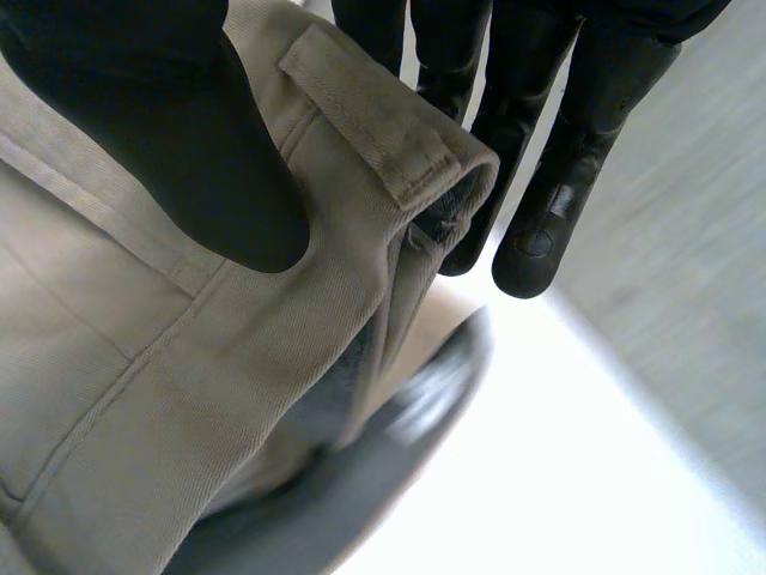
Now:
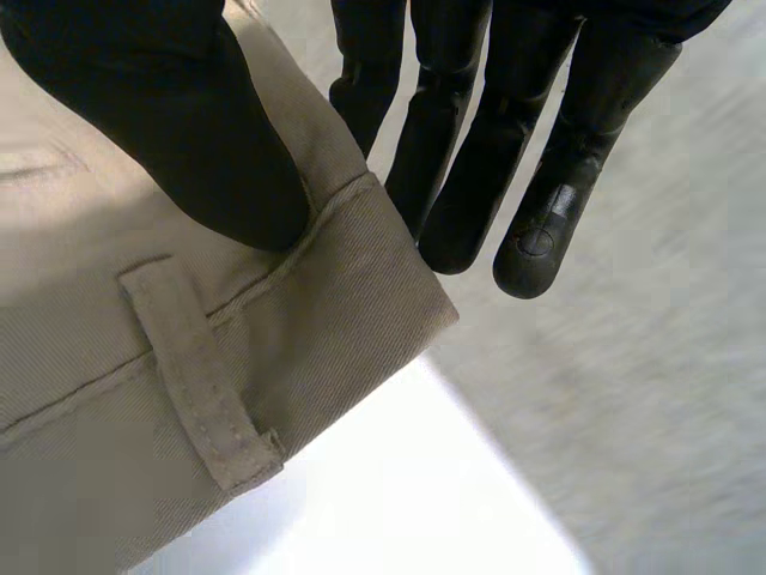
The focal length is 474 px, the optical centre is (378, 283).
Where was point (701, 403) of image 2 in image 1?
out of view
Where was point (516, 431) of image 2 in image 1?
[734, 423]
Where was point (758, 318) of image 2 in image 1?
out of view
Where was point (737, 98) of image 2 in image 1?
out of view
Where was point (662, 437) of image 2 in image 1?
out of view
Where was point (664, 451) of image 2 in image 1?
out of view
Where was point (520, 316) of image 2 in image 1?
[740, 288]
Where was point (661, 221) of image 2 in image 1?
out of view
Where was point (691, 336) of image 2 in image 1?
out of view
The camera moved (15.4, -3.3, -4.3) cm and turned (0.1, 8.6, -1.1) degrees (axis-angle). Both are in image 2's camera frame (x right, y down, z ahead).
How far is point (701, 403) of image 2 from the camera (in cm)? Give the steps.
In image 1: out of view, so can't triangulate
Depth ~ 59.7 cm
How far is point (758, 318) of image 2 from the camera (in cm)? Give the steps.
In image 1: out of view, so can't triangulate
Depth ~ 56.3 cm
